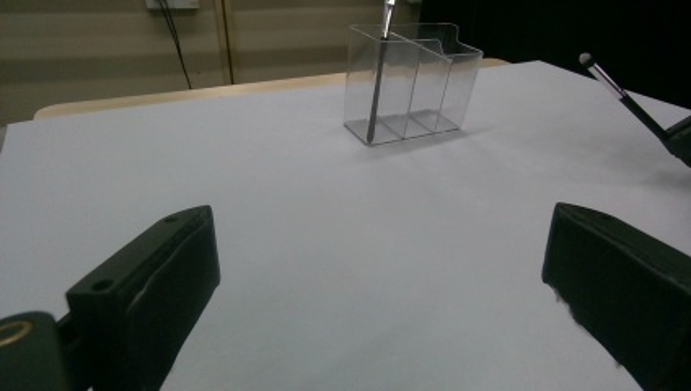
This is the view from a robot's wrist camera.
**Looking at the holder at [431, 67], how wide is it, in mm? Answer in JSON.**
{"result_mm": 133}

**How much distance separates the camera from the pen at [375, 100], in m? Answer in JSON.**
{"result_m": 0.326}

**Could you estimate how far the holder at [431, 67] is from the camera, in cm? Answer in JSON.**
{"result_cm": 33.0}

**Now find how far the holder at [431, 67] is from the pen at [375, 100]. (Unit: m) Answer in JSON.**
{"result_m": 0.061}

